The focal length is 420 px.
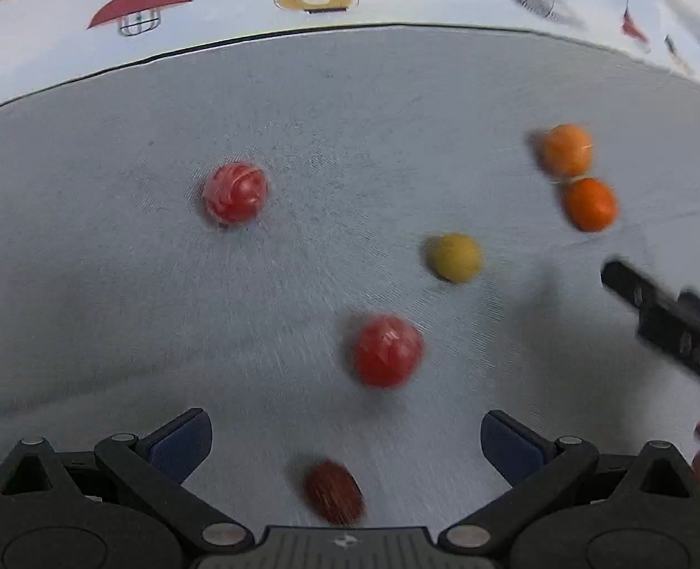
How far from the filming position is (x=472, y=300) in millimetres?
217

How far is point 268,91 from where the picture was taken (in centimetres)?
23.5

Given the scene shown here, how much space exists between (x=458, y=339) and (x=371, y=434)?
0.066 metres

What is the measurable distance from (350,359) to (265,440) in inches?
2.16

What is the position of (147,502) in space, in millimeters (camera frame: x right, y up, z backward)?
(-38, -40, -63)

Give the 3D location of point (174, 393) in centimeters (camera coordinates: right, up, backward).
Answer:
(-8.0, -4.8, -17.1)

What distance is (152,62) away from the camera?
0.745 feet

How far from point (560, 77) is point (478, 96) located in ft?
0.382

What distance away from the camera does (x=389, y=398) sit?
7.51 inches

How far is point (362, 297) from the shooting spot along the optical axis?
205 millimetres

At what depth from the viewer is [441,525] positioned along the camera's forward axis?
0.173 meters

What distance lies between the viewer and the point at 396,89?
256mm

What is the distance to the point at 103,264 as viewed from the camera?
0.596 ft

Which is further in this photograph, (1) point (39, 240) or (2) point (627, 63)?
(2) point (627, 63)

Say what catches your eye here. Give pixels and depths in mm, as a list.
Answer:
- dark red fruit [334, 492]: 159 mm
- grey mat [82, 287]: 176 mm
- yellow fruit [454, 257]: 210 mm

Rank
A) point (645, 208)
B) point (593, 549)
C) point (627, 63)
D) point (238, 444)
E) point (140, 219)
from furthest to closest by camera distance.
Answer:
point (627, 63), point (645, 208), point (140, 219), point (238, 444), point (593, 549)

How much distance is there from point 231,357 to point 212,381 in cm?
1.4

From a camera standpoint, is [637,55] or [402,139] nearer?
[402,139]
